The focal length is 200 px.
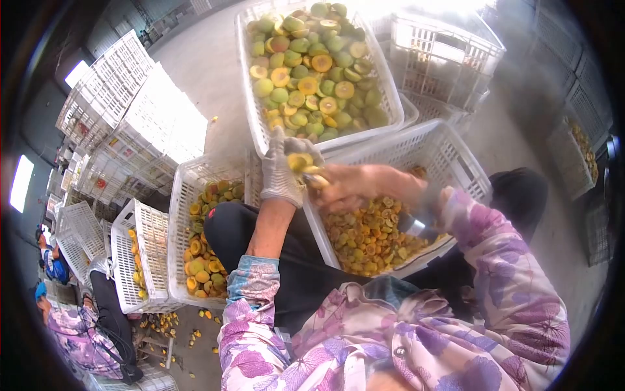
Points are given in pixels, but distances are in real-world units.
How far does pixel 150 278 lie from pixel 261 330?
64.7 cm

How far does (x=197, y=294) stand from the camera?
0.540 metres

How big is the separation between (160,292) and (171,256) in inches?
8.48

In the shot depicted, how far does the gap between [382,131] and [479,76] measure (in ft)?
1.218

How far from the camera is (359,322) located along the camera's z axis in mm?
276

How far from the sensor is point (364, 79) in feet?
1.493

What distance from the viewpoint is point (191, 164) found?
65.6 centimetres

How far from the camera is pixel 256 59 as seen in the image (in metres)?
0.457

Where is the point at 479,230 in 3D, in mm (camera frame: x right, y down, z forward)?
(249, 65, 224)

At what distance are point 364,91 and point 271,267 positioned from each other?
45.7cm

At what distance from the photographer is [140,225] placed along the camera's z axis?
608 mm

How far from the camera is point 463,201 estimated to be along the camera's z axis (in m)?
0.251

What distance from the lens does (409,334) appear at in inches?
6.68

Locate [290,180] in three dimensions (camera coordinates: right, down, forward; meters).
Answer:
(-0.039, -0.012, 0.313)

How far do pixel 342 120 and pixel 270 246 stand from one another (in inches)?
14.49

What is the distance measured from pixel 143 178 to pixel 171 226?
54.8 centimetres

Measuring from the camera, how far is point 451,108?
0.525m

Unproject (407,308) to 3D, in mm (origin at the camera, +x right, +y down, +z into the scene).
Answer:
(156, 205, 270)
